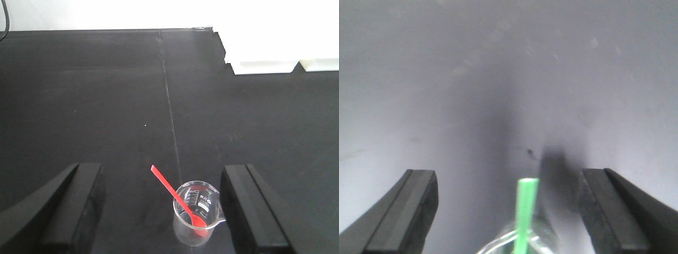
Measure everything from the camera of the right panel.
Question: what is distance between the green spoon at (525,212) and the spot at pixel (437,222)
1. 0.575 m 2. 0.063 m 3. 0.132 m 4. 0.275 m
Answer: 2.

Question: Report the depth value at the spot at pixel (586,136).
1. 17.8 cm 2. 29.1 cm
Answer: 1.

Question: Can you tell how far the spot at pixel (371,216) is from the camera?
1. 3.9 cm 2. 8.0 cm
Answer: 2.

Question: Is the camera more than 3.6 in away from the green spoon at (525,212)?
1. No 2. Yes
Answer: 2.

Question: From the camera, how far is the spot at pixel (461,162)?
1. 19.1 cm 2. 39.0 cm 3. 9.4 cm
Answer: 1.

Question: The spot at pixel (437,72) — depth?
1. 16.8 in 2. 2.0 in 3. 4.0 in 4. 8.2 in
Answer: 4.

